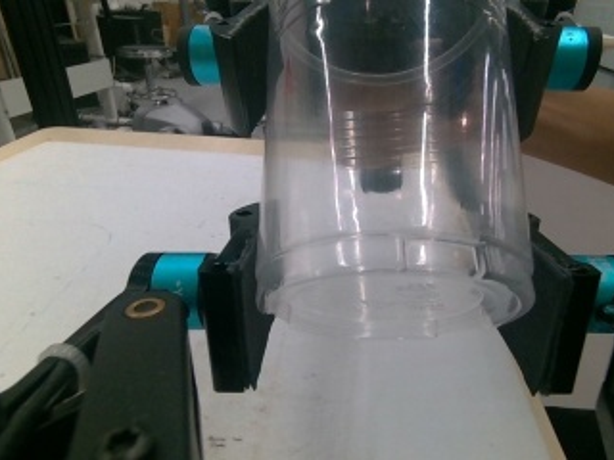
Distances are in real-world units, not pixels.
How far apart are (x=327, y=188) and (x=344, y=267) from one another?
0.015m

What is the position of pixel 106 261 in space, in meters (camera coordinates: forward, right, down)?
(0.333, -0.153, 0.024)

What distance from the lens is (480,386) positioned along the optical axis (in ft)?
0.766

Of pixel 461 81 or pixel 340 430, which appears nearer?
pixel 461 81

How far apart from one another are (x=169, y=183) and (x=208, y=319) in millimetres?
404

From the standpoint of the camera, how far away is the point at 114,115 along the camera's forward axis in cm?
257.1

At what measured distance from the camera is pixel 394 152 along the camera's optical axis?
75mm

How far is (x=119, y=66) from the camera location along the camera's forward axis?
9.120ft

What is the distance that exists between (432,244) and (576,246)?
67.80 inches

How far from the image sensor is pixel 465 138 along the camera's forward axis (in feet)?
0.248

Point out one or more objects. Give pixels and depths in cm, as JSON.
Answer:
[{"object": "cup", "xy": [396, 192], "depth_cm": 7.3}]

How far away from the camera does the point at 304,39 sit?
0.276 feet

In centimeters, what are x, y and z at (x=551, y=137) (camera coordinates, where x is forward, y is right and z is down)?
(27.0, 16.7, -6.4)

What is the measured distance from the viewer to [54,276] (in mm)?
315

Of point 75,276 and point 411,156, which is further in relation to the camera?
point 75,276

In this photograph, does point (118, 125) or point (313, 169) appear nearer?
point (313, 169)

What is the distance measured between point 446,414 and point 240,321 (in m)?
0.180

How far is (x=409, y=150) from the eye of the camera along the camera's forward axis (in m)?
0.075
